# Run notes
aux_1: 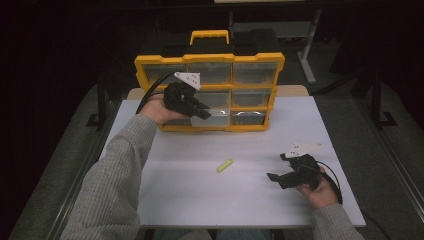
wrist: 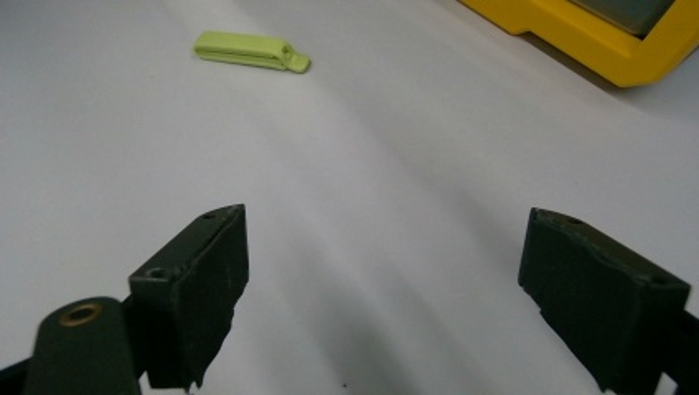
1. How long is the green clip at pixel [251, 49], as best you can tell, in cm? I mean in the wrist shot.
approximately 6.4 cm
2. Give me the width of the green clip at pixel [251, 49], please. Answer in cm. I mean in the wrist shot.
approximately 1.6 cm
